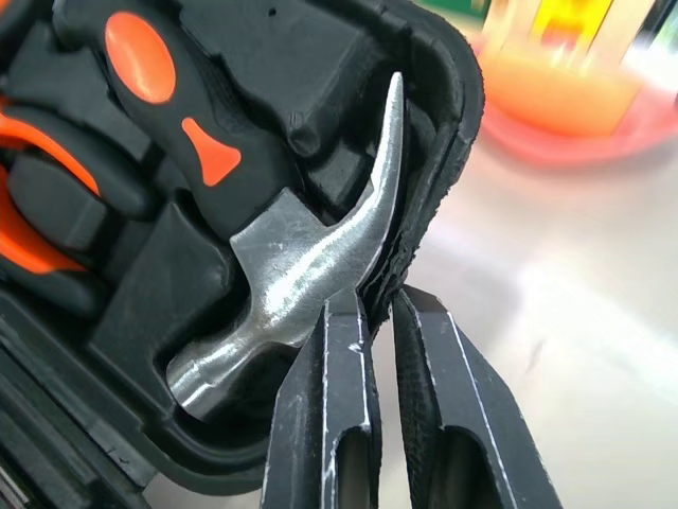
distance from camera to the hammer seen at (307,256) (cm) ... 10.6
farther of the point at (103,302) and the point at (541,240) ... point at (541,240)
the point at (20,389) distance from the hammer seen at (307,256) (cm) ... 10.8
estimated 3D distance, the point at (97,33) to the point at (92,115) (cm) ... 2.4
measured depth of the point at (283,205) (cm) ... 10.8
